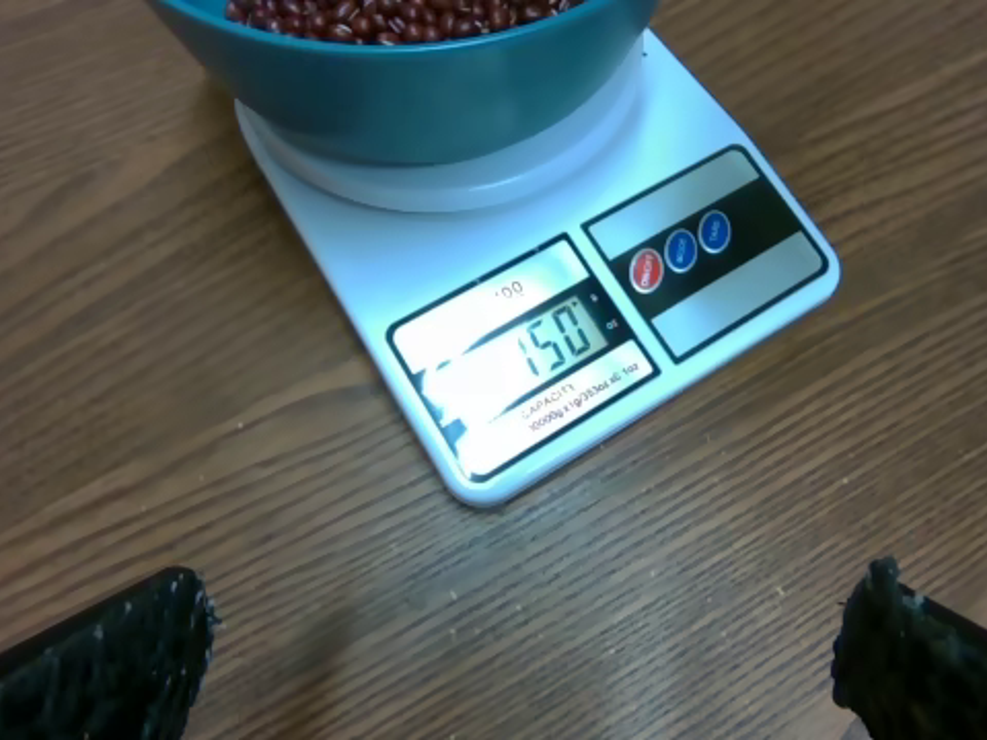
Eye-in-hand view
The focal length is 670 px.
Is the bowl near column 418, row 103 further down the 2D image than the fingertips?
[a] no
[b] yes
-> a
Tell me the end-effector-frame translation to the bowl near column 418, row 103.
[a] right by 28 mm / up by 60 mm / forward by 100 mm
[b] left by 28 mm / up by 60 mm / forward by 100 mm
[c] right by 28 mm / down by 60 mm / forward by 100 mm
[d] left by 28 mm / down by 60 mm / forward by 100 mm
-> b
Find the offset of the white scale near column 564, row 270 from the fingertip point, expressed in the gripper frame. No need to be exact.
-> Right by 9 mm / up by 7 mm / forward by 137 mm.
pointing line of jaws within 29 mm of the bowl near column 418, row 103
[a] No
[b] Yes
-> a
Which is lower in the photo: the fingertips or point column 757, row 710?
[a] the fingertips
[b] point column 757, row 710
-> b
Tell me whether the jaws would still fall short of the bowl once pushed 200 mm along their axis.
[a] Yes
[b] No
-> b
